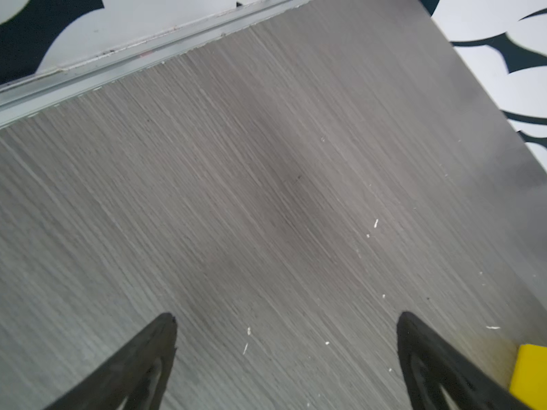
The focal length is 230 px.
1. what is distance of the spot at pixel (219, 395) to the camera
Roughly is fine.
16 cm.
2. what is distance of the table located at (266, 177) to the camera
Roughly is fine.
21 cm.
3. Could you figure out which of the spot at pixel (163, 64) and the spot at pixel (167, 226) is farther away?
The spot at pixel (163, 64).
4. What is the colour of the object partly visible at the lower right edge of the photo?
Bright yellow
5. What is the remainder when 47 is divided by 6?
Five
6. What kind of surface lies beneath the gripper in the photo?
A grey surface with a wood-grain pattern
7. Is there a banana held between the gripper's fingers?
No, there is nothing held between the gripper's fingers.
